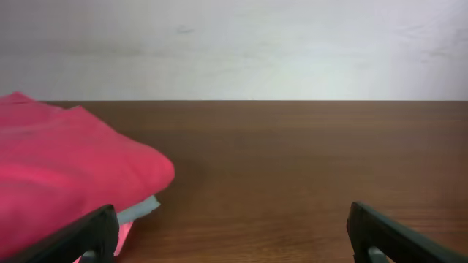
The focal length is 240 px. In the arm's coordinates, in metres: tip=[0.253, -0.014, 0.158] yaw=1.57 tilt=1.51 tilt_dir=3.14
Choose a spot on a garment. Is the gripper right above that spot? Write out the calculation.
Garment: at (75, 168)
Going straight down, the gripper lands: below the image
Error right in the image ~ -0.137 m
Error up in the image ~ 0.097 m
Image right, in the arm's axes = (cos(yaw), sin(yaw)) = (cos(1.57), sin(1.57)) = (0.001, 1.000)
Image up, in the arm's axes = (-sin(yaw), cos(yaw)) = (-1.000, 0.001)
Move = error right * image right + error up * image up = -0.137 * (0.001, 1.000) + 0.097 * (-1.000, 0.001) = (-0.097, -0.137) m
Goal = tip + move = (0.253, -0.014) + (-0.097, -0.137) = (0.156, -0.151) m
Length of the move = sqrt((-0.097)**2 + (-0.137)**2) = 0.168 m
Lined up (within 0.02 m)? 0.168 >= 0.02, so no
